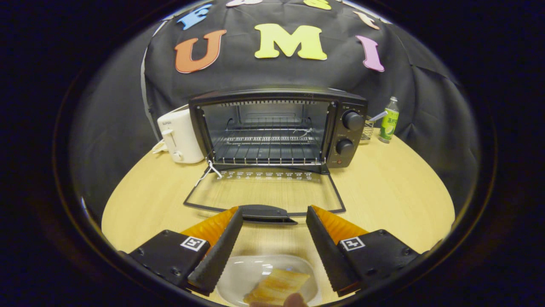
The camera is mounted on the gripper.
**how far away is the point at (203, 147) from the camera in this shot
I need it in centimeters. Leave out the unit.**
26.1

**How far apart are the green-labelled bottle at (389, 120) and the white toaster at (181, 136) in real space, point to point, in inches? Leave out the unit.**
26.3

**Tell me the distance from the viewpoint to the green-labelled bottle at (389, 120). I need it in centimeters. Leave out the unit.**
36.5

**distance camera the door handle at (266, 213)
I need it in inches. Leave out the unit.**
6.6

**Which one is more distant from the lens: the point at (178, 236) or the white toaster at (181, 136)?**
white toaster at (181, 136)

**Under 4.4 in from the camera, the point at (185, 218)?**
nope

